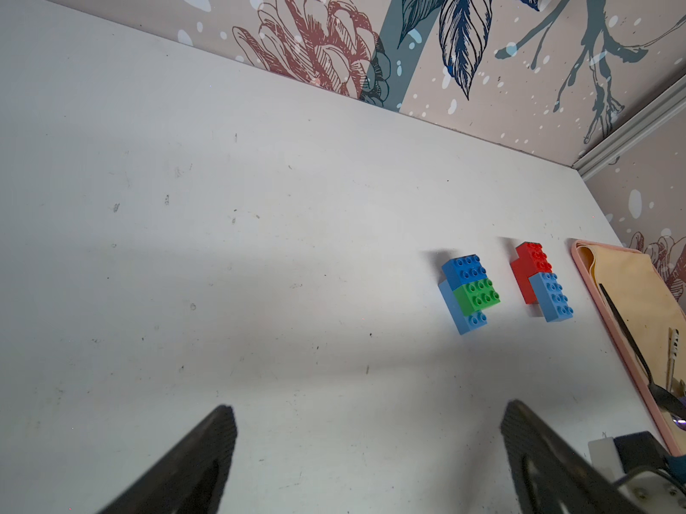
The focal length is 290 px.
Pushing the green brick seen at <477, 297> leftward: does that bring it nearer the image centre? Yes.
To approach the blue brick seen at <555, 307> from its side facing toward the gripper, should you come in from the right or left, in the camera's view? Left.
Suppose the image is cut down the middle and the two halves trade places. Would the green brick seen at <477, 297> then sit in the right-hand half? No.
